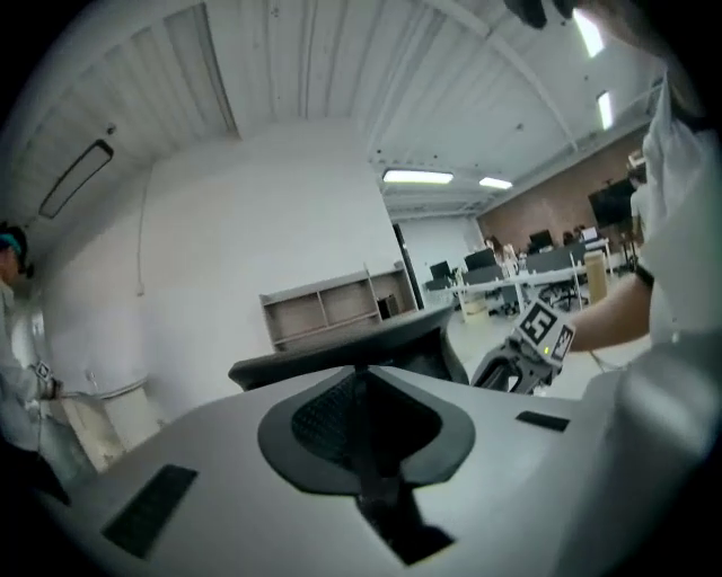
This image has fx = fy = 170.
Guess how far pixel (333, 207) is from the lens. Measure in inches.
44.0 inches.

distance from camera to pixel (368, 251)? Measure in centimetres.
115.6 centimetres.

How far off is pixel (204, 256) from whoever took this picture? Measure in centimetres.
84.6 centimetres.

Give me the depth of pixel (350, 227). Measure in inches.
44.8 inches.

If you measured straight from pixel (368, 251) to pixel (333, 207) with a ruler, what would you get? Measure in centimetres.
39.7 centimetres.

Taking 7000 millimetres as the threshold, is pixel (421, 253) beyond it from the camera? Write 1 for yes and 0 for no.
0

